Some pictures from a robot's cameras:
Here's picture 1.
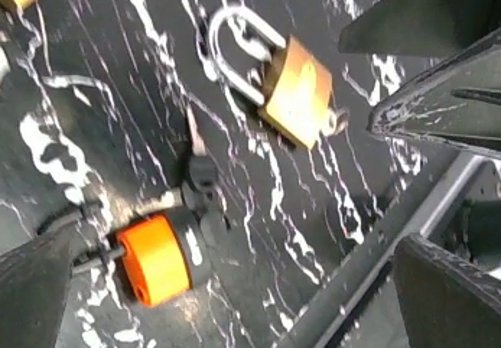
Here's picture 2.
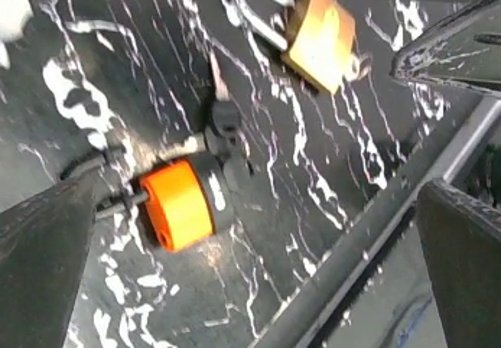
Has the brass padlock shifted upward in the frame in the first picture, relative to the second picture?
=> No.
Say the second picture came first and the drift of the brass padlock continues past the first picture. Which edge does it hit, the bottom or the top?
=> The bottom.
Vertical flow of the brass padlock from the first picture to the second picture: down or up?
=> Up.
